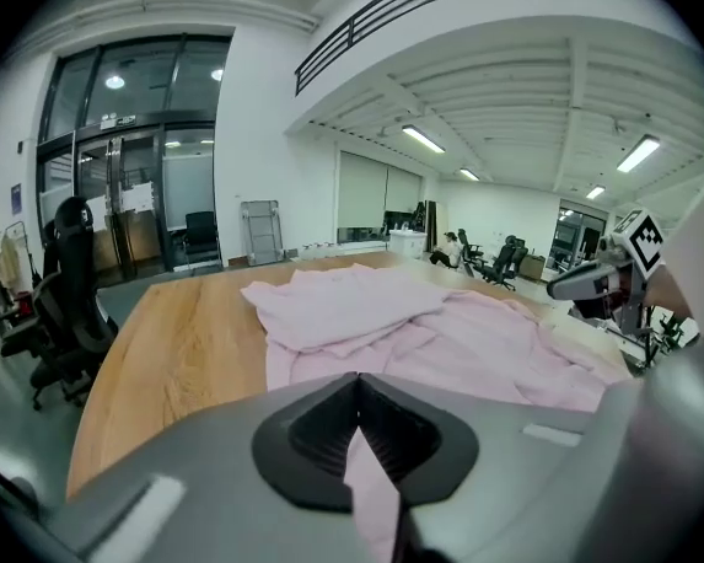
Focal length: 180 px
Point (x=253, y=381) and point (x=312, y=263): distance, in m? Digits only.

0.508

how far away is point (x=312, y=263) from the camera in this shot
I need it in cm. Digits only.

67.1

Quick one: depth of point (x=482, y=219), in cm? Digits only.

501.1

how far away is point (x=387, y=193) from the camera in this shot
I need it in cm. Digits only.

483.6

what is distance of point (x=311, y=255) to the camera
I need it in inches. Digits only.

145.8

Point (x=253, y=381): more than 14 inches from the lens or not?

no

